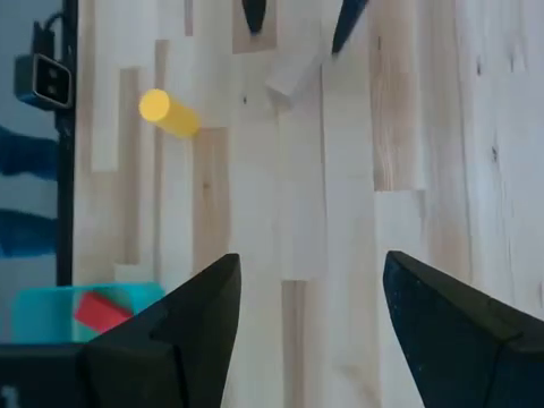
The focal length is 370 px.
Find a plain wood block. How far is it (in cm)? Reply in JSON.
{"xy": [294, 75], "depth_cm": 35.8}
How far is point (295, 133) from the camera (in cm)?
35.4
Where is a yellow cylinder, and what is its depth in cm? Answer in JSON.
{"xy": [169, 112], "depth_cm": 31.9}
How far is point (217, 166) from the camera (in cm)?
36.8
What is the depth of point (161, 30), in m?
0.393
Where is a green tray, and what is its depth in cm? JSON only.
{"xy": [37, 312], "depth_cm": 34.8}
